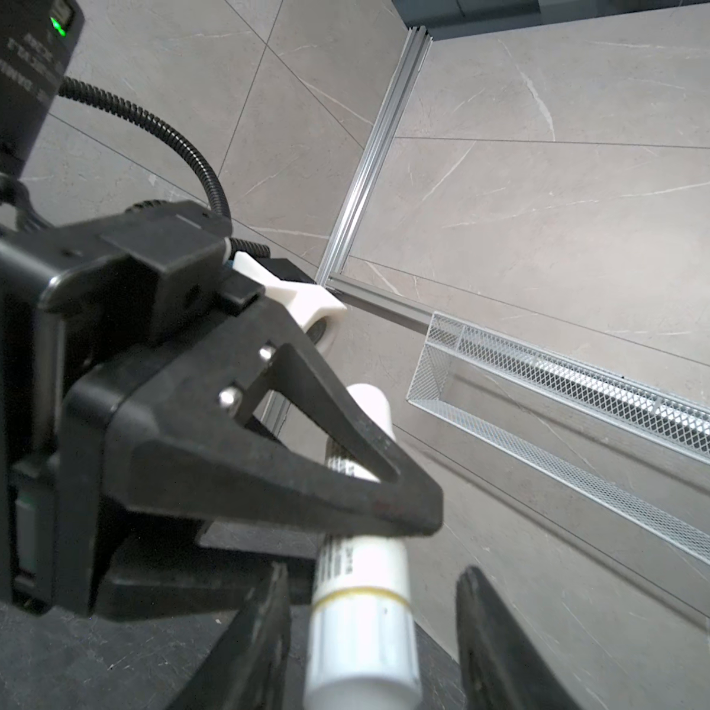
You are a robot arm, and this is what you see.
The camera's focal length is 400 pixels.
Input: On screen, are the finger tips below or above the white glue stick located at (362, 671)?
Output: above
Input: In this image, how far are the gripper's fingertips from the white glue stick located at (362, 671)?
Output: about 1.7 centimetres
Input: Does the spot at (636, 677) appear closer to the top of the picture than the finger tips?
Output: no
